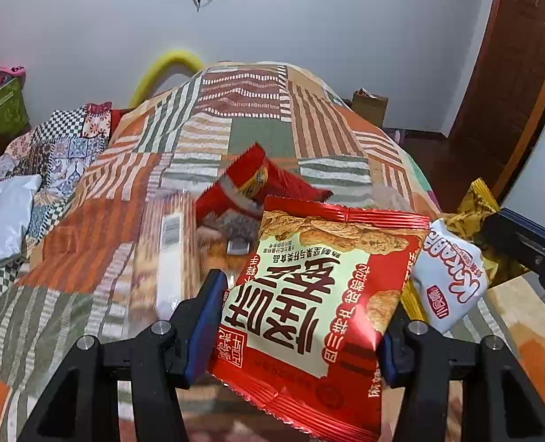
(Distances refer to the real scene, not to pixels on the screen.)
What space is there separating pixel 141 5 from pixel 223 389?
152.1 cm

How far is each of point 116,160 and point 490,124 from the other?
7.270ft

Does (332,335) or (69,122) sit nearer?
(332,335)

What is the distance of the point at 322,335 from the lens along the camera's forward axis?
0.077 metres

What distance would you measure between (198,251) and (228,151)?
0.892 feet

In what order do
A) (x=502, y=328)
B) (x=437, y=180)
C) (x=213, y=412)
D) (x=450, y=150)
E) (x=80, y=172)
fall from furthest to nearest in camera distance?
(x=450, y=150)
(x=437, y=180)
(x=80, y=172)
(x=502, y=328)
(x=213, y=412)

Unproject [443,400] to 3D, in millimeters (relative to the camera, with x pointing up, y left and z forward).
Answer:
(-43, -39, 44)

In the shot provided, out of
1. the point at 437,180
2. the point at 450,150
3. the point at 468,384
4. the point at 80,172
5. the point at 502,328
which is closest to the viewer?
the point at 468,384

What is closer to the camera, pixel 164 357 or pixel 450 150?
pixel 164 357

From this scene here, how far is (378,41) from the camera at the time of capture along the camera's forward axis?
132.3 cm

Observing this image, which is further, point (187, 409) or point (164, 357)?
point (187, 409)

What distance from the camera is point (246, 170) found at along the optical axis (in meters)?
0.188

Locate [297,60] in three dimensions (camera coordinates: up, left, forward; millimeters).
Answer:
(910, -129, 1346)

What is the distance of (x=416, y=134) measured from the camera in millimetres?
1937

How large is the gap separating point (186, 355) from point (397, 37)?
1913 millimetres

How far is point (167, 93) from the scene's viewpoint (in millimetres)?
679

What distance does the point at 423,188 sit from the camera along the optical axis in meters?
0.477

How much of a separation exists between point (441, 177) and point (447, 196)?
0.703 feet

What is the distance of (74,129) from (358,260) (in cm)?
95.6

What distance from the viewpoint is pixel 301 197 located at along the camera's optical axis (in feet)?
0.755

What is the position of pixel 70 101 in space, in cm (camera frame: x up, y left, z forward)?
(65.3, 117.0, 112.4)

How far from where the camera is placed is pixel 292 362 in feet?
0.260

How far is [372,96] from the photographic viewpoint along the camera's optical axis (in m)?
1.293
